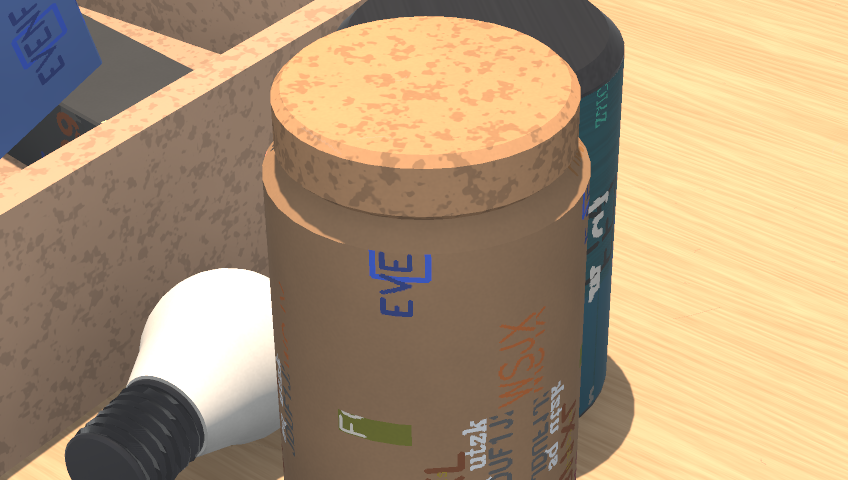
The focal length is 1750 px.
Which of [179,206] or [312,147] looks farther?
[179,206]

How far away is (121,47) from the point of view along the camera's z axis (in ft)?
1.95

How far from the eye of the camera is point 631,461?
0.47 meters

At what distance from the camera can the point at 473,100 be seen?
0.36 m

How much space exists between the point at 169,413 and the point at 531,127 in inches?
5.45

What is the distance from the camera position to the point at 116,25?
68.6 centimetres

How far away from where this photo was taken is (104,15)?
0.69 meters

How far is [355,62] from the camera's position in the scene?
372mm

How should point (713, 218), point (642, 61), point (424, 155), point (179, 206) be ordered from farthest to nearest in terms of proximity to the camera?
1. point (642, 61)
2. point (713, 218)
3. point (179, 206)
4. point (424, 155)

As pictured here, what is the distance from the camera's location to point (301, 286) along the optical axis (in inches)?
14.36

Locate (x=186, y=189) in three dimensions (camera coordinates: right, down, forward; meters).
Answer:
(-0.067, -0.014, 0.495)

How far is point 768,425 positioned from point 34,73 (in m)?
0.23

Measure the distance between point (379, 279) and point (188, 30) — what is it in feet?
1.11

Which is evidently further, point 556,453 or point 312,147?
point 556,453

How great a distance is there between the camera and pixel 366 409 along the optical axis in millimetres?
371

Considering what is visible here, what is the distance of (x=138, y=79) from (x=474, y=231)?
25.4 cm

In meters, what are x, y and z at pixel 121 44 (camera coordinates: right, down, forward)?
(-0.103, -0.066, 0.595)
